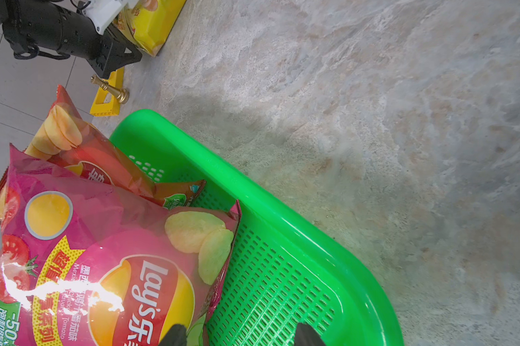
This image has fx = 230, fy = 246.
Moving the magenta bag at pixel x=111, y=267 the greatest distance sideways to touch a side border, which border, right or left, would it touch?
Right.
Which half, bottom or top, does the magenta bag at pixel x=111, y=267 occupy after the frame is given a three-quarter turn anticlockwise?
Top.
